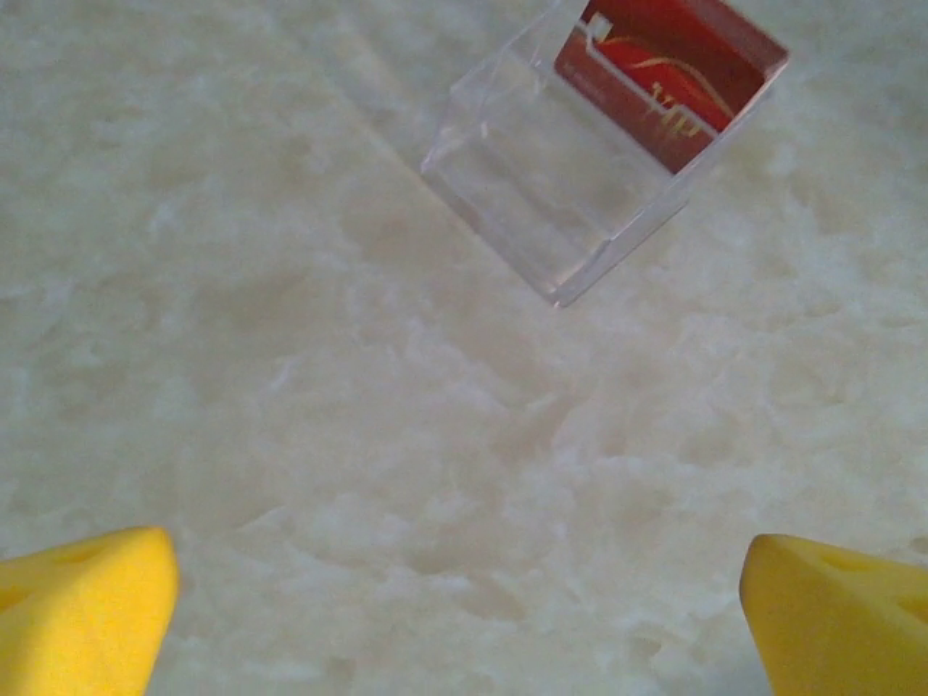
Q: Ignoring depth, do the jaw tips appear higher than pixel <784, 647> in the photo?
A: yes
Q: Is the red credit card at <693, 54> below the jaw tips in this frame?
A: no
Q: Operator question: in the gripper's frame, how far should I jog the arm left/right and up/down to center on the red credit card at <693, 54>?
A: 9.9 centimeters right, then 8.1 centimeters up
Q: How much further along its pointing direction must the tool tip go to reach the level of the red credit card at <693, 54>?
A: around 20.1 centimeters
